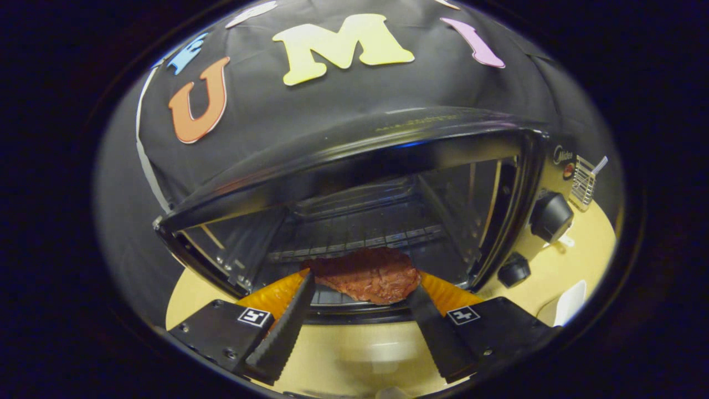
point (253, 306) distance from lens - 77 millimetres
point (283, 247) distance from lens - 230 millimetres
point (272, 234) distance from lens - 250 millimetres
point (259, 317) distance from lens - 61 millimetres
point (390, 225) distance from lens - 234 millimetres
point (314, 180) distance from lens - 73 millimetres
